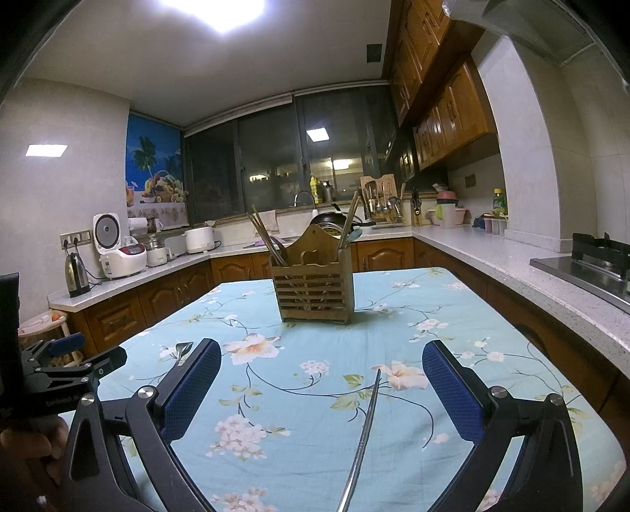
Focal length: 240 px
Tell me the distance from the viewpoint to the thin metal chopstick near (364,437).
approximately 185 millimeters

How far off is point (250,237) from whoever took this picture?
approximately 2157 millimeters

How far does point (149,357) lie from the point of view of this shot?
approximately 351 millimeters

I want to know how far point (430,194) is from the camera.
approximately 1814 millimeters

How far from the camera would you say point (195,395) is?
approximately 76 millimeters

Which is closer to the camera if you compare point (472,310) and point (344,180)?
point (472,310)

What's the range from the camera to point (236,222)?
approximately 2161 millimeters

